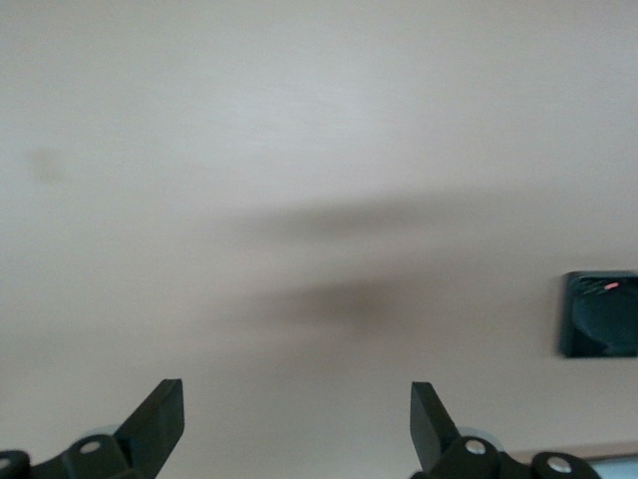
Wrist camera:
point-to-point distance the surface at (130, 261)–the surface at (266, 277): 0.13 metres.
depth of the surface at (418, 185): 0.34 metres.
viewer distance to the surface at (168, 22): 0.31 metres.
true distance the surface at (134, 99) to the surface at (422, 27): 0.25 metres.
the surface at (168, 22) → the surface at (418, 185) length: 0.25 metres.
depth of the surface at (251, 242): 0.35 metres.
